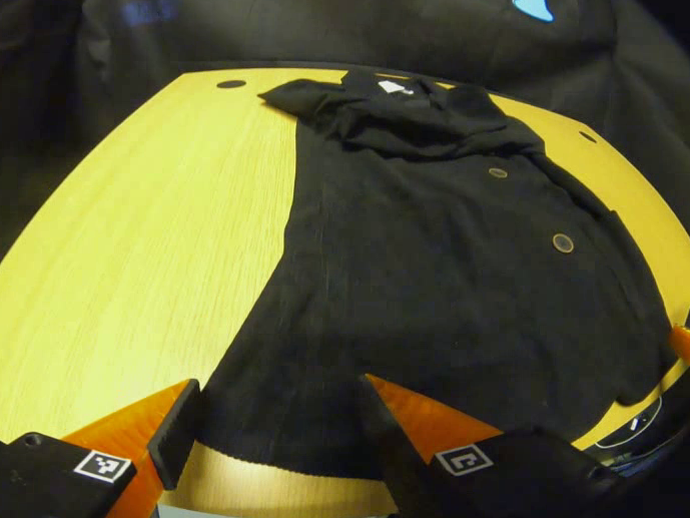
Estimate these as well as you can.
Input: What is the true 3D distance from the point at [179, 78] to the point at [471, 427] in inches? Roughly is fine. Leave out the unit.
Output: 28
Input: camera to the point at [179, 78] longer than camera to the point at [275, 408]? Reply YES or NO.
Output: YES
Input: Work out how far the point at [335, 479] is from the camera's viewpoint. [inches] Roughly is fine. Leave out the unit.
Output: 5
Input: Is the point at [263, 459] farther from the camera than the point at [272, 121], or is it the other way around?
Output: point at [272, 121]
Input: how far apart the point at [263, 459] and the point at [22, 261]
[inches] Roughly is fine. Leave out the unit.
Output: 10
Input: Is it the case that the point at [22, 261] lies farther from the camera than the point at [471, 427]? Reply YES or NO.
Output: YES
